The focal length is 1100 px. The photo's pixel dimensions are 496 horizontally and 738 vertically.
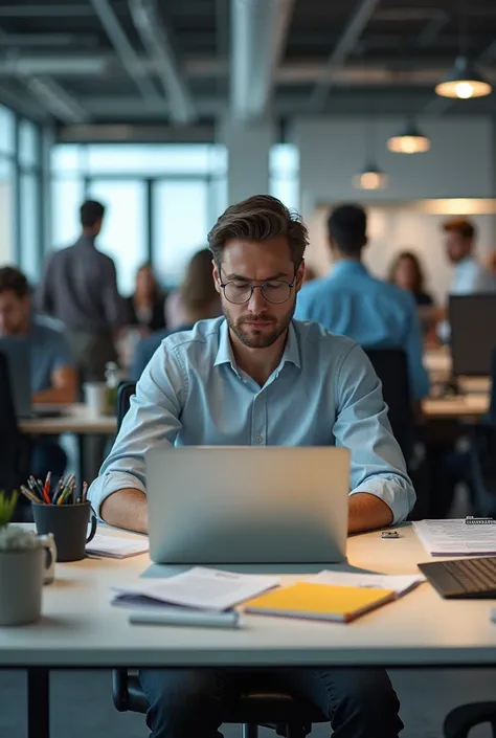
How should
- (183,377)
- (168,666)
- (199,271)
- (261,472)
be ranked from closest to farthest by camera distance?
(168,666) < (261,472) < (183,377) < (199,271)

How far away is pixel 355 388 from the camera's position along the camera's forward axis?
2.33 metres

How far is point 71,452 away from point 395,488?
657 cm

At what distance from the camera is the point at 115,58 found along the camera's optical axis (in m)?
11.7

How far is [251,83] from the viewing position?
11.1m

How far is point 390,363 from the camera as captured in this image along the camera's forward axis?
393 centimetres

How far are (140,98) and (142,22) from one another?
5.57 metres

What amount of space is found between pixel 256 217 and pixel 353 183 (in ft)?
36.5

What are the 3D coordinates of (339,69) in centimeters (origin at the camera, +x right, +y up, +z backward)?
(105, 342, -1259)

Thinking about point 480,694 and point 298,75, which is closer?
point 480,694

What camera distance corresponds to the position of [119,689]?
1965mm

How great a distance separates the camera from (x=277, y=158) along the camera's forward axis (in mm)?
15266

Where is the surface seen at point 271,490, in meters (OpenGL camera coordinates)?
(0.04, -0.19, -1.72)

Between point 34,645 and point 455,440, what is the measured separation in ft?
13.8

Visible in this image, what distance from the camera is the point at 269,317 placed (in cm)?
226

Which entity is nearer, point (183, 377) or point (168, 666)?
point (168, 666)

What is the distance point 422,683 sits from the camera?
3264 mm

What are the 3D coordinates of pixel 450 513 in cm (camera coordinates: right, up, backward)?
(102, -73, -556)

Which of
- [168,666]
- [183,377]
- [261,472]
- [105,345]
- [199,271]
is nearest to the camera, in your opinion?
[168,666]

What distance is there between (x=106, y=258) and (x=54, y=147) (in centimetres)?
851

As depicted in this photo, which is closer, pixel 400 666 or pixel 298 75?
pixel 400 666

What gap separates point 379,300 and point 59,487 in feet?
8.68

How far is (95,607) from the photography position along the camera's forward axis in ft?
5.23
